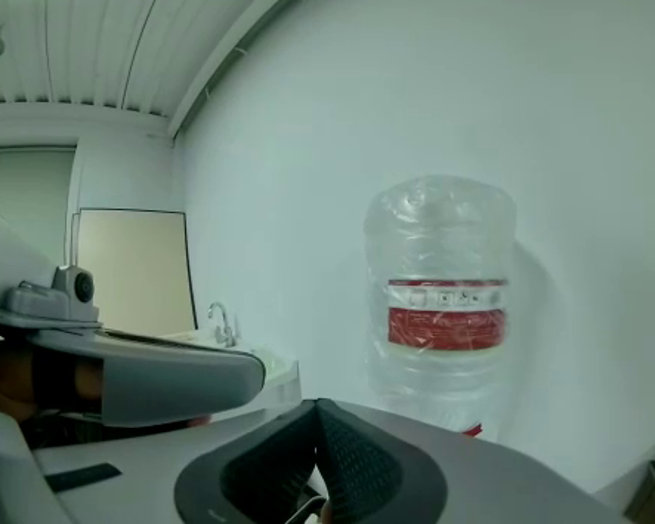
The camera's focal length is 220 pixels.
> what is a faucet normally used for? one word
washing
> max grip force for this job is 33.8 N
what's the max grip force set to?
33.8 N
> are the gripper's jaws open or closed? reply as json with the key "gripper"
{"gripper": "closed"}
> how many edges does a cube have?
12 edges
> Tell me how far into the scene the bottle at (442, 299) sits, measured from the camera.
~281 millimeters
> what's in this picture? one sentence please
a gripper's-eye view of a white room with a large clear plastic water bottle with a red and white label against the wall, and a sink with a faucet further back.
